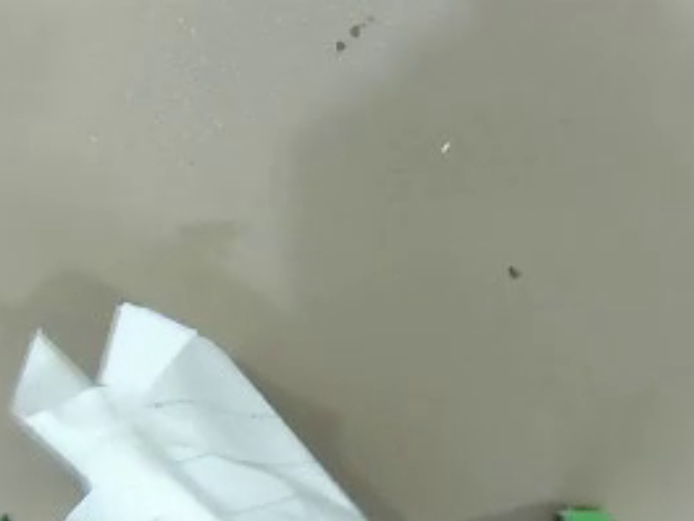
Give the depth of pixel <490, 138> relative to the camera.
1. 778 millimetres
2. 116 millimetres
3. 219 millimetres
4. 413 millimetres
2
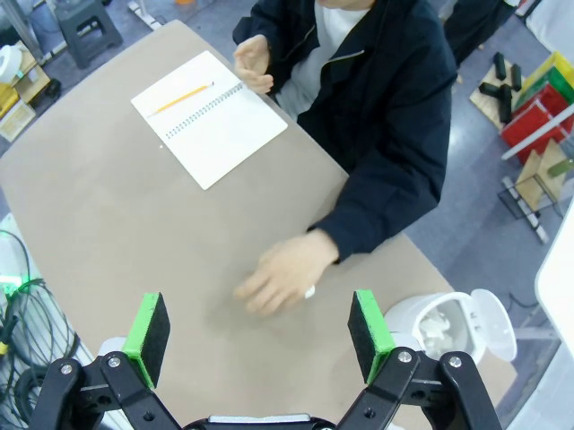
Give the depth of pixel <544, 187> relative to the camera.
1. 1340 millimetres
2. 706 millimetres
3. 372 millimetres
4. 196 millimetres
1
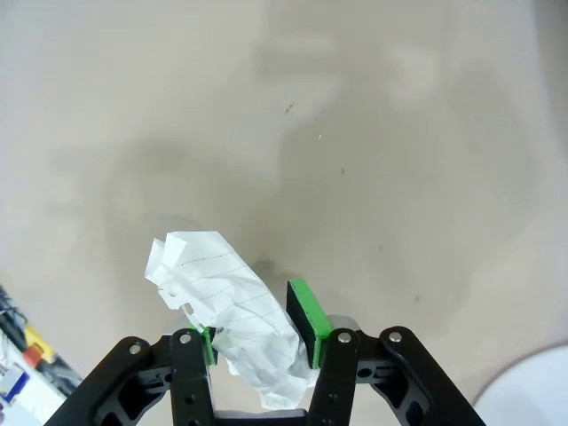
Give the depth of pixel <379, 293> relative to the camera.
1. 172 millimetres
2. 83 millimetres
1
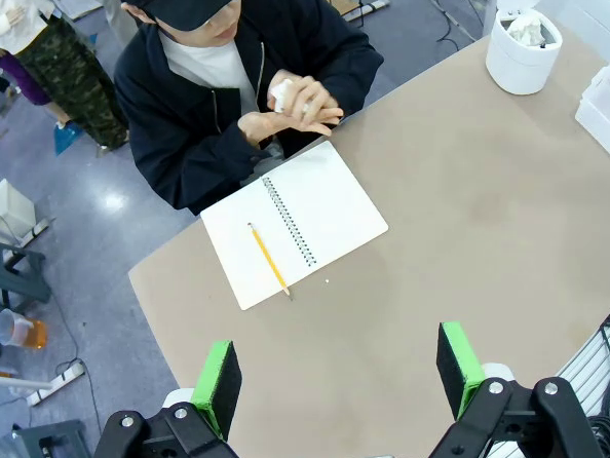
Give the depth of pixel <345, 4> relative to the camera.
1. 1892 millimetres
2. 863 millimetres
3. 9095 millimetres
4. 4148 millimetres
1
